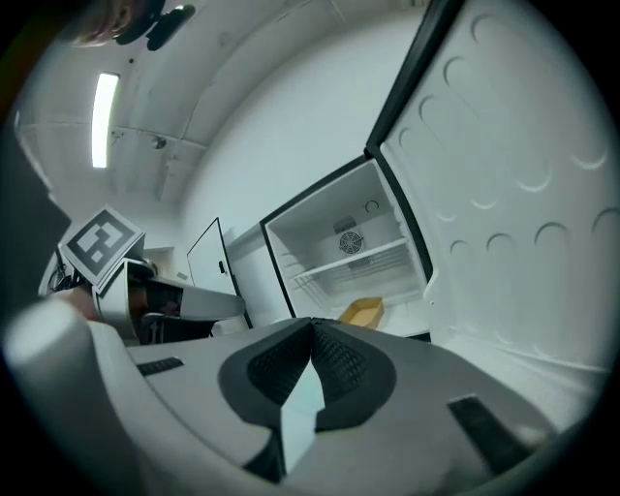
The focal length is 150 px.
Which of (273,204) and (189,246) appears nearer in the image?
(273,204)

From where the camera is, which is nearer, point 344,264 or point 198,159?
point 344,264

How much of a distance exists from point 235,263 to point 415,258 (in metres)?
1.81

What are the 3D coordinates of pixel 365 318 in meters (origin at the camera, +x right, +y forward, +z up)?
(0.181, 0.432, -0.233)

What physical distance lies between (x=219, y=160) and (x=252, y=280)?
5.137ft

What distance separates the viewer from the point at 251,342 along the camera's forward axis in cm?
6.7

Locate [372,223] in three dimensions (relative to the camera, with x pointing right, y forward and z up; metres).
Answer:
(0.223, 0.496, 0.084)

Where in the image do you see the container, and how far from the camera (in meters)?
(363,311), 0.470 meters

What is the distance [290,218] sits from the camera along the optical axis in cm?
47.2

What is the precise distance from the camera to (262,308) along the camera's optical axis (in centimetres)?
149.8

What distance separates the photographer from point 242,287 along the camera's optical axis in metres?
1.65

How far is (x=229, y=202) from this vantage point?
1412 mm

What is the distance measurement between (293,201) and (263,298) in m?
1.32

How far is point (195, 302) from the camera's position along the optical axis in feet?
0.35

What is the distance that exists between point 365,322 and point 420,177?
41.4 cm

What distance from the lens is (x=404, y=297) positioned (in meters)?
0.44

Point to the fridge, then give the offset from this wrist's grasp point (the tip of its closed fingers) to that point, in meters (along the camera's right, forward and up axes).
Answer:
(292, 253), offset (-0.058, 0.418, 0.029)

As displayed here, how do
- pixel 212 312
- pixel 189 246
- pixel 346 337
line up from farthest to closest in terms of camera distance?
pixel 189 246
pixel 212 312
pixel 346 337

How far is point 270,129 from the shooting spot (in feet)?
3.46
